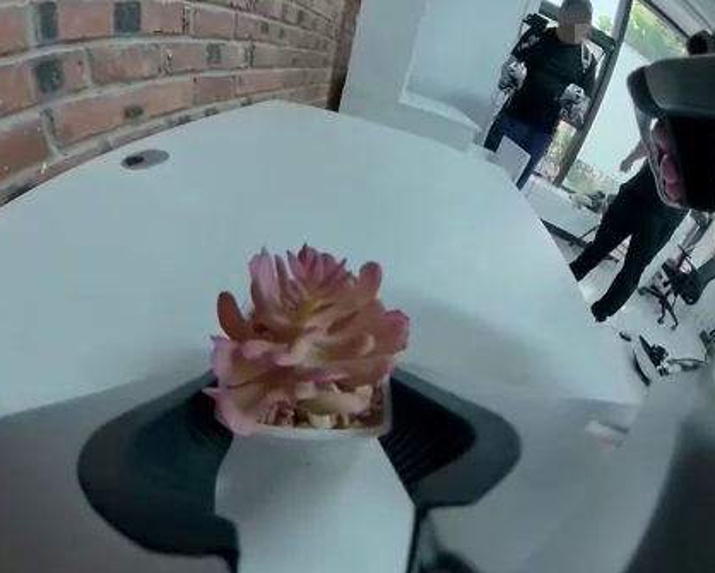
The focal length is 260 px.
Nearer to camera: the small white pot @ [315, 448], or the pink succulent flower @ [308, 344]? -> the pink succulent flower
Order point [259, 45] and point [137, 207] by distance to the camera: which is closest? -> point [137, 207]
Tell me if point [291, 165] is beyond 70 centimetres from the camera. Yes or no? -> no
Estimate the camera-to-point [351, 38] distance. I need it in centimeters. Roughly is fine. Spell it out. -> ninety-one centimetres
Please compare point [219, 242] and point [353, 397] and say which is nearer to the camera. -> point [353, 397]
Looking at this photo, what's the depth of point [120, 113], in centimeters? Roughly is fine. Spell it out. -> nineteen centimetres
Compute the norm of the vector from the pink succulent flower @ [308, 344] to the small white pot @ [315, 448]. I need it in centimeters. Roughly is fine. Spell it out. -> seven centimetres
